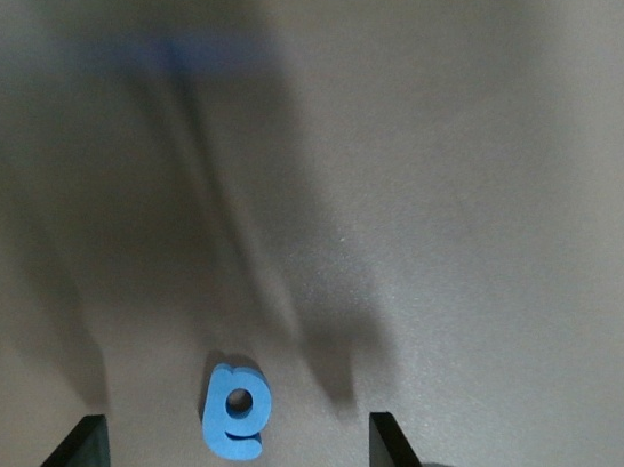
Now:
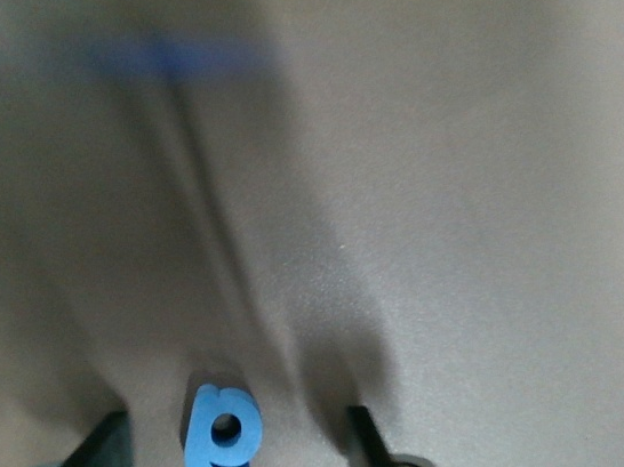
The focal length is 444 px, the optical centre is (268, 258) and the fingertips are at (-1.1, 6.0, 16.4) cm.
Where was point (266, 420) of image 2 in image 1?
[276, 395]
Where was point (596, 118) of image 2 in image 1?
[575, 119]
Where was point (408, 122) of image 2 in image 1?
[401, 126]
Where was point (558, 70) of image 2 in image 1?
[539, 77]
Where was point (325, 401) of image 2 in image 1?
[328, 380]
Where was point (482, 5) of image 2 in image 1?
[468, 20]
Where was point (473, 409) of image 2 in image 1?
[465, 387]
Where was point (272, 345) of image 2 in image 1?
[280, 329]
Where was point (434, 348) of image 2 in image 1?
[428, 331]
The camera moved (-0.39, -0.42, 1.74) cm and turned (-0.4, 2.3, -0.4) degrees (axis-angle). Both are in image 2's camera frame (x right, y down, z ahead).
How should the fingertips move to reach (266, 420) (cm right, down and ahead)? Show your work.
Same point in image 1: (276, 395)
Lens distortion: small
Without the rotation = (276, 395) rotated by (0.4, -2.3, 0.4) degrees = (257, 392)
Disparity in y = 392 - 420 = -28 px
Pixels from centre = 392 - 258 = 134 px
Depth = (focal length · move down - pixels from centre · move ahead) / disparity = (444 · (-0.42) - 134 · 1.74) / (-28) = (-186.48 - 233.16) / (-28) = -419.64 / (-28) = 15.0 cm
Right of the camera = (x - centre x) · depth / focal length = (266 - 268) · 15.0 / 444 = -0.1 cm
Down from the camera = (y - centre y) · depth / focal length = (420 - 258) · 15.0 / 444 = 5.5 cm
From the fingertips = (right, down, depth) - fingertips = (-0.1, 5.5, 15.0) - (-1.1, 6.0, 16.4) = (1.0, -0.5, -1.4) cm
Between the fingers? yes
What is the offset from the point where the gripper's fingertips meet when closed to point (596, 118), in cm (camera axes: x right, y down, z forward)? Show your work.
Same point in image 1: (575, 119)
Lens distortion: small
Without the rotation = (575, 119) rotated by (0.4, -2.3, 0.4) degrees = (551, 121)
Disparity in x = 551 - 596 = -45 px
Pixels from centre = 551 - 268 = 283 px
Depth = (focal length · move right - pixels from centre · move ahead) / disparity = (444 · (-0.39) - 283 · 1.74) / (-45) = (-173.16 - 492.42) / (-45) = -665.58 / (-45) = 14.8 cm
Right of the camera ≈ 11.1 cm
Down from the camera ≈ -4.8 cm
From the fingertips = (right, down, depth) - fingertips = (11.1, -4.8, 14.8) - (-1.1, 6.0, 16.4) = (12.2, -10.8, -1.6) cm
Between the fingers? no
